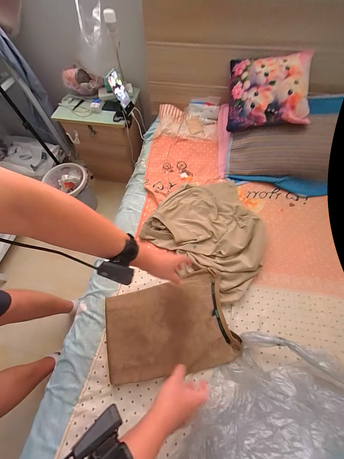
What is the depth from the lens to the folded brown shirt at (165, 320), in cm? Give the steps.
Opposite edges: (109, 378), (241, 339)
Real span across the view: about 40.7 cm
Span in pixels = sqrt((241 - 109)^2 + (378 - 339)^2) = 138 px
Focal length: about 180 px
Distance from the camera = focal length * real span / span in pixels = 180 * 40.7 / 138 = 53.1 cm
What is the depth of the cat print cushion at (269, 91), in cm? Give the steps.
Opposite edges: (229, 90), (308, 90)
Real span across the view: about 35.1 cm
Span in pixels = 308 - 229 = 79 px
Distance from the camera = focal length * real span / span in pixels = 180 * 35.1 / 79 = 80.0 cm
